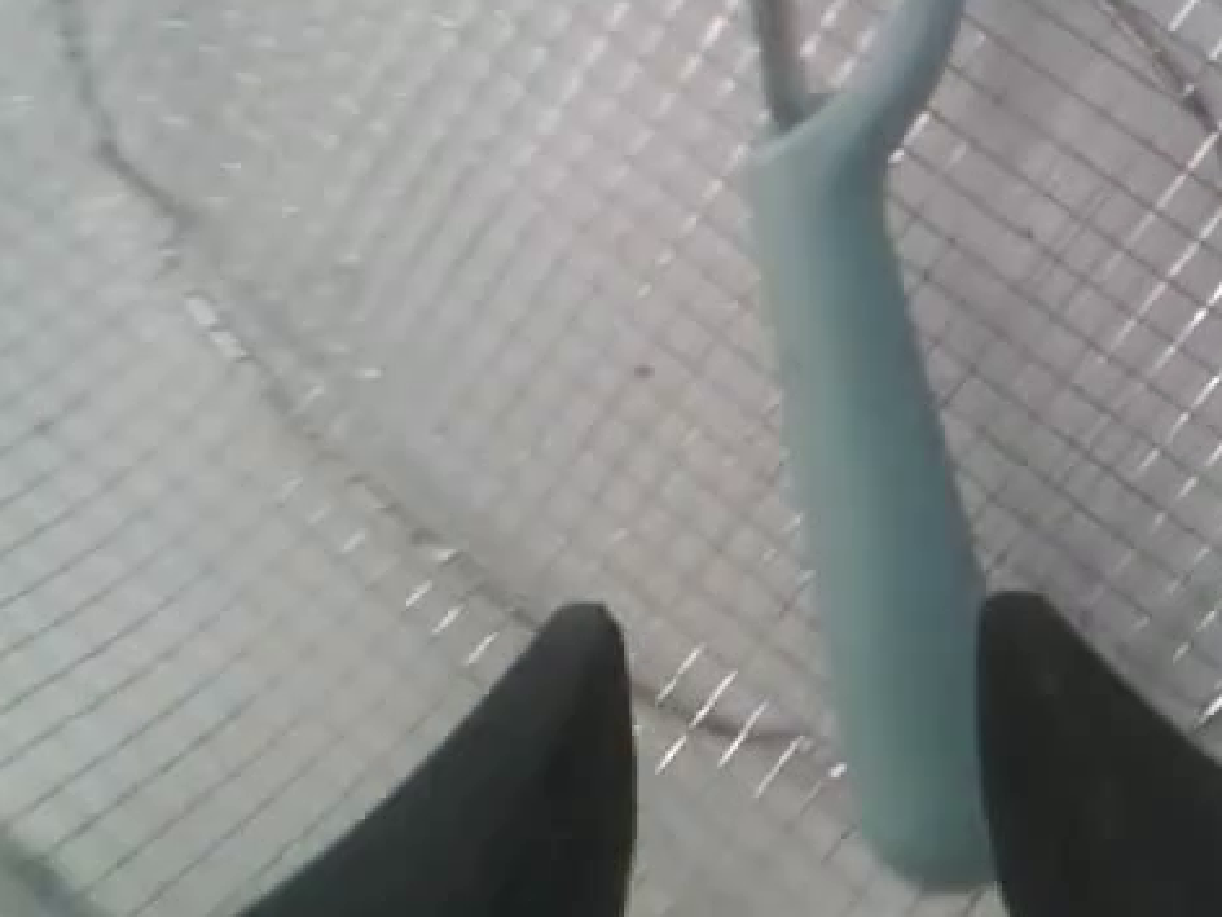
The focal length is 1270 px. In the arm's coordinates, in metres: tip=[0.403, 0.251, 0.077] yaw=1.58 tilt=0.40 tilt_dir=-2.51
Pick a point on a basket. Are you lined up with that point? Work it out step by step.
Basket: pixel (343, 195)
Going straight down, the gripper lands at: (843, 658)
Offset right in the image ≈ -0.085 m
Offset up in the image ≈ 0.057 m
Image right, in the arm's axes = (cos(yaw), sin(yaw)) = (cos(1.58), sin(1.58)) = (-0.009, 1.000)
Image up, in the arm's axes = (-sin(yaw), cos(yaw)) = (-1.000, -0.009)
Move = offset right * image right + offset up * image up = -0.085 * (-0.009, 1.000) + 0.057 * (-1.000, -0.009) = (-0.056, -0.086) m
Goal = tip + move = (0.403, 0.251) + (-0.056, -0.086) = (0.347, 0.165) m
Distance to move = sqrt((-0.056)^2 + (-0.086)^2) = 0.103 m
Lined up (within 0.02 m)? 0.103 >= 0.02, so no
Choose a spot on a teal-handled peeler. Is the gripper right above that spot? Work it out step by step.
Teal-handled peeler: pixel (860, 426)
Going straight down, the gripper lands at: (843, 658)
Offset right in the image ≈ 0.001 m
Offset up in the image ≈ 0.026 m
Image right, in the arm's axes = (cos(yaw), sin(yaw)) = (cos(1.58), sin(1.58)) = (-0.009, 1.000)
Image up, in the arm's axes = (-sin(yaw), cos(yaw)) = (-1.000, -0.009)
Move = offset right * image right + offset up * image up = 0.001 * (-0.009, 1.000) + 0.026 * (-1.000, -0.009) = (-0.026, 0.001) m
Goal = tip + move = (0.403, 0.251) + (-0.026, 0.001) = (0.377, 0.252) m
Distance to move = sqrt((-0.026)^2 + 0.001^2) = 0.026 m
Lined up (within 0.02 m)? 0.026 >= 0.02, so no
